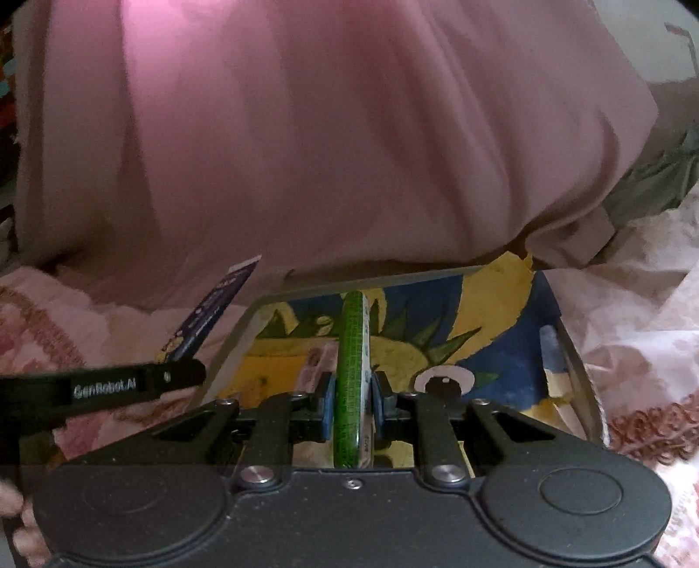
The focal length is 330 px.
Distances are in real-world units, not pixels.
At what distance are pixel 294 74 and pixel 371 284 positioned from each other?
36.1cm

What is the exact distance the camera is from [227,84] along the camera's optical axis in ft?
1.416

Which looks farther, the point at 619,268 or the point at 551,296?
the point at 619,268

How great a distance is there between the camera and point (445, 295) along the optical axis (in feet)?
1.190

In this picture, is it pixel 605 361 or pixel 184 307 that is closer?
pixel 605 361

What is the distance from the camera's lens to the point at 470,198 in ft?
1.228

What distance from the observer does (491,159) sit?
0.341 m

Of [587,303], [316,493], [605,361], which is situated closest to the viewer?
[316,493]

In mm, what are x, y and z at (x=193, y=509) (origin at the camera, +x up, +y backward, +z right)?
(-35, -43, -27)

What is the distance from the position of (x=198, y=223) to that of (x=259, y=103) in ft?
0.860

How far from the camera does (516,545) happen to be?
0.117 feet

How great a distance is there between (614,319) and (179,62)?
28.52 inches

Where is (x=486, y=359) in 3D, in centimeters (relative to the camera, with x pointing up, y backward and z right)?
(-5.3, -28.1, 12.3)

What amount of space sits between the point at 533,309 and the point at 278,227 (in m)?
0.427

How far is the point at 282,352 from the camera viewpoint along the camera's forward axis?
0.372 m

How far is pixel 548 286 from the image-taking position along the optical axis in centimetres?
27.5

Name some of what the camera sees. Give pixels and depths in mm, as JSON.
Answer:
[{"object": "green stick pack", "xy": [352, 349], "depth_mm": 142}, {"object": "painted tray", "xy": [569, 351], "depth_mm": 220}, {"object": "shallow box", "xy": [581, 375], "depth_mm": 196}]

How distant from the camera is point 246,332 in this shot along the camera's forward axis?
0.398 m
